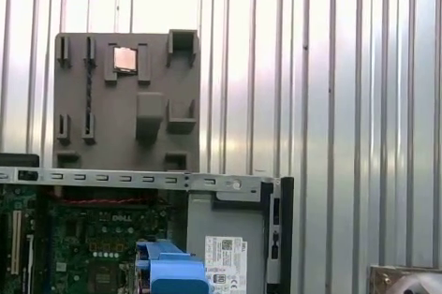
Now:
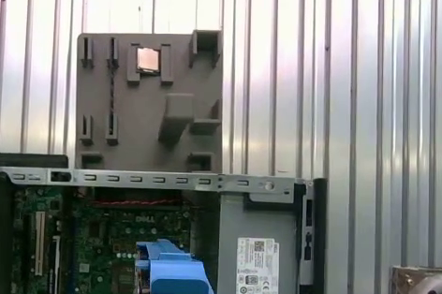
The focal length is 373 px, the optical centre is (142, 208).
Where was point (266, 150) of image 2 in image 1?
[244, 149]
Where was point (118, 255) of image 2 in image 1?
[94, 254]
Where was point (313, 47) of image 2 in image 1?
[291, 46]
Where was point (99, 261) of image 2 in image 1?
[76, 260]
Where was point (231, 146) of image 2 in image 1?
[209, 145]
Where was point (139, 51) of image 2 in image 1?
[117, 50]
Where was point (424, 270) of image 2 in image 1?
[402, 269]
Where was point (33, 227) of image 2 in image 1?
[10, 226]
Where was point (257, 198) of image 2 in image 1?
[224, 196]
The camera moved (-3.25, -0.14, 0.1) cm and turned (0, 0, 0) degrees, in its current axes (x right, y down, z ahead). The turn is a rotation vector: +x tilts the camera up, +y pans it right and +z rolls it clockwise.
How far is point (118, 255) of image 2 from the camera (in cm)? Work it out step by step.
In image 1: (94, 254)
Lens distortion: small
Corrected for the turn = (94, 254) rotated by (0, 0, 0) degrees = (94, 254)
Shift in x = 94 - 118 = -24 px
Pixels from centre = 94 - 142 = -48 px
Depth = (focal length * move right - pixels from centre * move ahead) / shift = (373 * (-3.25) - (-48) * 0.1) / (-24) = (-1212.25 - (-4.8)) / (-24) = -1207.45 / (-24) = 50.3 cm
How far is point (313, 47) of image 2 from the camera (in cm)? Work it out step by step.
In image 1: (291, 46)
Lens distortion: small
Corrected for the turn = (291, 46) rotated by (0, 0, 0) degrees = (291, 46)
Shift in x = 291 - 313 = -22 px
Pixels from centre = 291 - 142 = 149 px
Depth = (focal length * move right - pixels from centre * move ahead) / shift = (373 * (-3.25) - 149 * 0.1) / (-22) = (-1212.25 - 14.9) / (-22) = -1227.15 / (-22) = 55.8 cm
